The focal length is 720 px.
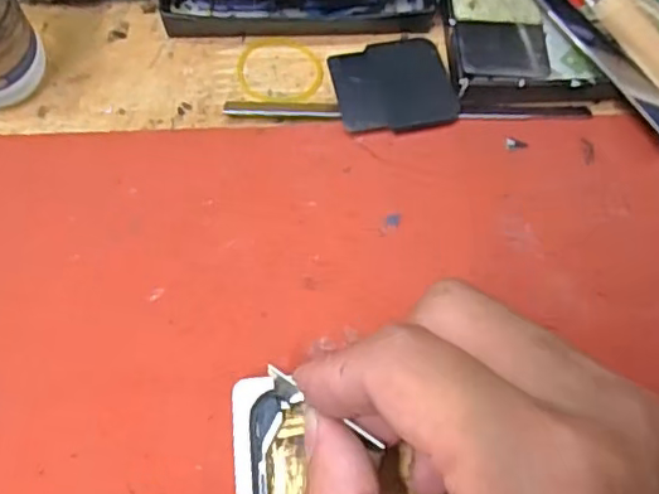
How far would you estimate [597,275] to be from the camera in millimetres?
240

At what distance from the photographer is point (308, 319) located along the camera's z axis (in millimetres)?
231

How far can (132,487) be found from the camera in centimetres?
21.0

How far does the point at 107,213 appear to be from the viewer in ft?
0.776

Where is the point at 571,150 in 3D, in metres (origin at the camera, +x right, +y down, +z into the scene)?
(0.085, -0.034, 0.251)

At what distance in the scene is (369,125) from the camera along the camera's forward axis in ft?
0.811

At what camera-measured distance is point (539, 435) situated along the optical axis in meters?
0.135

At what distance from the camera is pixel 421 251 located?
0.780 feet

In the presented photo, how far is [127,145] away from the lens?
24.7 centimetres

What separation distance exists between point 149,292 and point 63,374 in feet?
0.117

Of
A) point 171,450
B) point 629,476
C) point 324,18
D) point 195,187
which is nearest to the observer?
point 629,476

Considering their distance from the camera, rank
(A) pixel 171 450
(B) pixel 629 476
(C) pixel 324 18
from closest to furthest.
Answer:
(B) pixel 629 476 → (A) pixel 171 450 → (C) pixel 324 18

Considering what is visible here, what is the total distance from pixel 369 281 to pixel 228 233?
0.161 ft

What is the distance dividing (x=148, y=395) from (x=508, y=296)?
0.120 metres

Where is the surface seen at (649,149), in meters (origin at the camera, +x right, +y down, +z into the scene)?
(0.113, -0.034, 0.253)

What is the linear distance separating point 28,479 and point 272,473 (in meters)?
0.072

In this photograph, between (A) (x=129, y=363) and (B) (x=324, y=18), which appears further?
(B) (x=324, y=18)

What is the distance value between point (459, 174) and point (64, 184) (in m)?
0.133

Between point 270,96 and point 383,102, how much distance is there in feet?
0.136

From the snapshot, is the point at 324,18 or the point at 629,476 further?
the point at 324,18

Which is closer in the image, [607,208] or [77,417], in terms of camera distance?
[77,417]

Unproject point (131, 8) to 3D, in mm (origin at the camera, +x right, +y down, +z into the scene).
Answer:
(-73, -88, 264)

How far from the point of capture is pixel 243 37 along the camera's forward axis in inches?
10.37
